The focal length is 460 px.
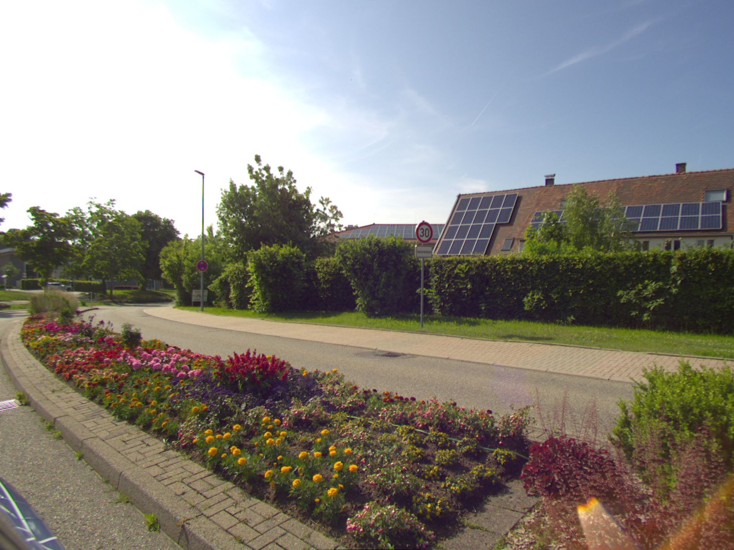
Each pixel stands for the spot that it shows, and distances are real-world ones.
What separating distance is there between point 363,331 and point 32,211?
4648 centimetres

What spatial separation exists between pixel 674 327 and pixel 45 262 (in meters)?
52.4

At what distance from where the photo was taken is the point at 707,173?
29.5 meters

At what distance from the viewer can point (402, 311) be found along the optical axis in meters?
18.8

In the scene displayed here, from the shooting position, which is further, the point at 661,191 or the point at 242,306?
the point at 661,191

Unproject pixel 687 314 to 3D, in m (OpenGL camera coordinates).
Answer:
(8.47, -1.02, -11.99)

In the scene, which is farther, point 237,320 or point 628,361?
point 237,320

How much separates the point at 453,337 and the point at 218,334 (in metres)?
7.68

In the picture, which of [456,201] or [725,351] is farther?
[456,201]

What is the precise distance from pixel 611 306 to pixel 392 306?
7.04m

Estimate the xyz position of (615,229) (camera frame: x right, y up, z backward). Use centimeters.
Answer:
(988, 174, -1805)

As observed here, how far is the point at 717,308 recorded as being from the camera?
11528 millimetres

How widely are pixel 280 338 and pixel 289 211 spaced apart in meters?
15.4

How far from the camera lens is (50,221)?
45069mm

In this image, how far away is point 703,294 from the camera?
11682mm

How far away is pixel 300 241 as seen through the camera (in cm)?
2772

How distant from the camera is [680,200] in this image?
1150 inches

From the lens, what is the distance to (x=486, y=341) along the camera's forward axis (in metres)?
11.0

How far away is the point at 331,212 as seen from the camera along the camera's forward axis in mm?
28547

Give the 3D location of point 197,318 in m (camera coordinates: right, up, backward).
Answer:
(-8.20, -2.04, -22.21)

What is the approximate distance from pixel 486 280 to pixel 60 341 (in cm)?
1226

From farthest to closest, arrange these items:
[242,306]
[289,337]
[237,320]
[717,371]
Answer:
[242,306] > [237,320] > [289,337] > [717,371]

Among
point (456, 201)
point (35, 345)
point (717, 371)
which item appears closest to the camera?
point (717, 371)
